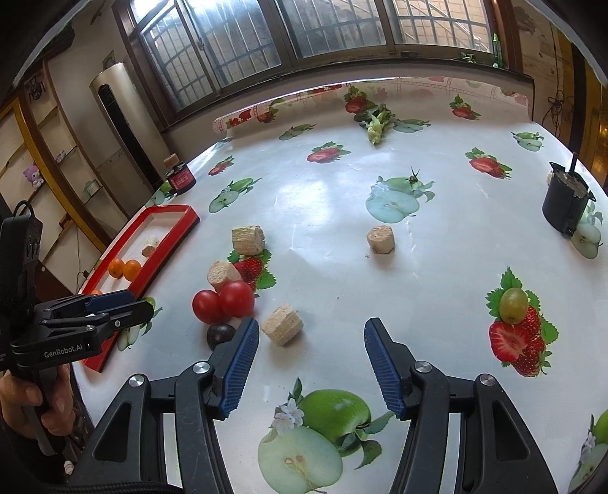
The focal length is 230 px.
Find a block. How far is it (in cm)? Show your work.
Position in the image: (284, 323)
Edge pixels: (269, 337), (295, 312)
Size in the image = sqrt((295 - 269)**2 + (337 - 312)**2) = 36 px
True size ~ 2.7 cm
Depth = focal length * true size / size in the image = 230 * 2.7 / 36 = 17.2 cm
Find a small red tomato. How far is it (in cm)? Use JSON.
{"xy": [237, 301], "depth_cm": 19.0}
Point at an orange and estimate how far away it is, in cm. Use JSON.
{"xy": [132, 268], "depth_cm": 28.2}
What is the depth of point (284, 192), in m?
0.322
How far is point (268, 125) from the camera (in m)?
0.574
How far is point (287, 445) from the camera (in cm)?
12.5
